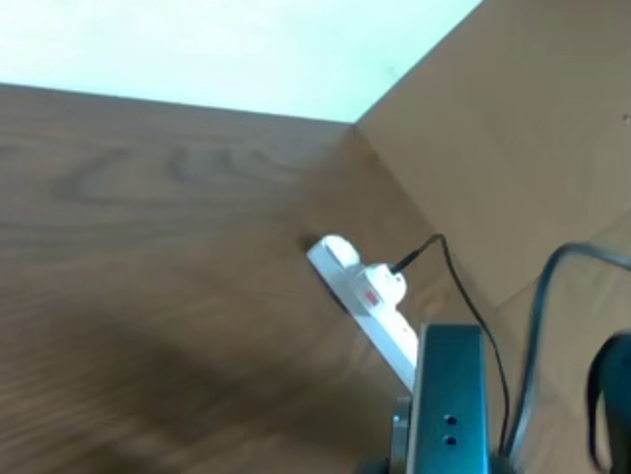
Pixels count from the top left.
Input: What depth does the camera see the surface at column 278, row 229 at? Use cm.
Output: 73cm
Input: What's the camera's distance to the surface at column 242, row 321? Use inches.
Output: 23in
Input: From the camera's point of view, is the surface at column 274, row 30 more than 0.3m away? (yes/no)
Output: Yes
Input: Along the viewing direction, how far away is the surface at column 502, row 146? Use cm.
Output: 102cm
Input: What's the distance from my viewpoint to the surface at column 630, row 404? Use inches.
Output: 9in
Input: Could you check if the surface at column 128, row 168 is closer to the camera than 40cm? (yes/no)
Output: No
